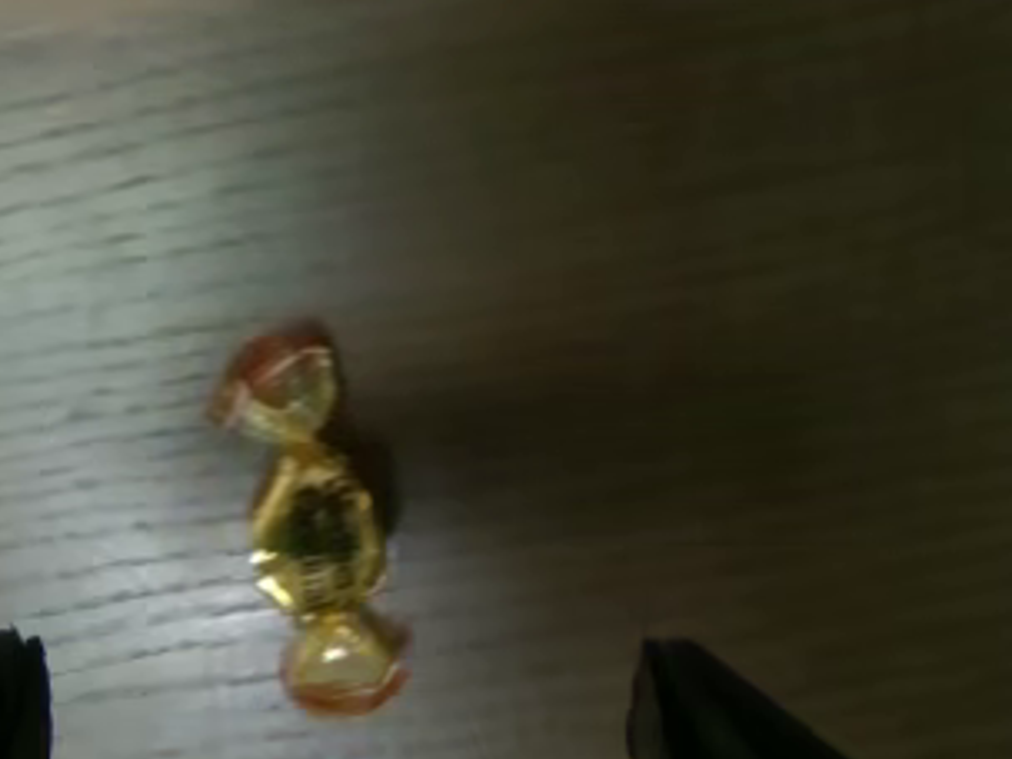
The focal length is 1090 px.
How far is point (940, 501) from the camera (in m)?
0.169
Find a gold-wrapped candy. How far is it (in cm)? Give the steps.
Pixel: (317, 544)
Edges: (263, 338), (361, 712)
Span in the image = √((361 - 263)² + (712 - 338)²) = 387 px
True span ≈ 6.1 cm
Depth = focal length · true span / span in the image = 1090 · 6.1 / 387 = 17.2 cm
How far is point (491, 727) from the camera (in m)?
0.173
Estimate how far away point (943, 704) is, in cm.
17.3
